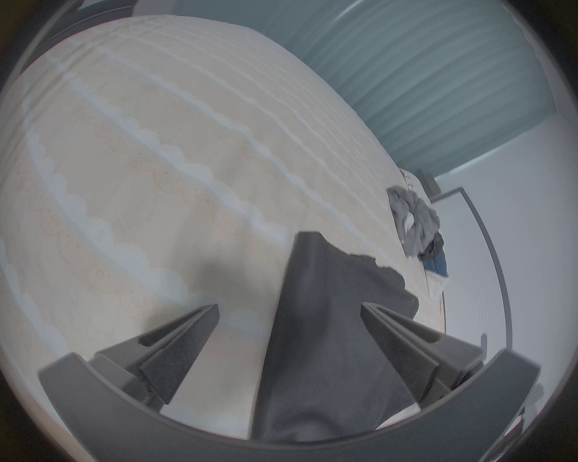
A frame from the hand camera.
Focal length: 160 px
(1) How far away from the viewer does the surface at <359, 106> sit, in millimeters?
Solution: Close to 1013 millimeters.
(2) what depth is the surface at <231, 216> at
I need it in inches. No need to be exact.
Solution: Roughly 5 inches.
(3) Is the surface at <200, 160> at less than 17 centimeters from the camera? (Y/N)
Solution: Y
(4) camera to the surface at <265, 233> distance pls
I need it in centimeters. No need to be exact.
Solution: Estimated at 13 centimeters.
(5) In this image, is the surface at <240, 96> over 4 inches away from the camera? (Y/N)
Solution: Y
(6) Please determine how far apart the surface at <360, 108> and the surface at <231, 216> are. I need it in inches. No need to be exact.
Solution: About 59 inches, straight-line.
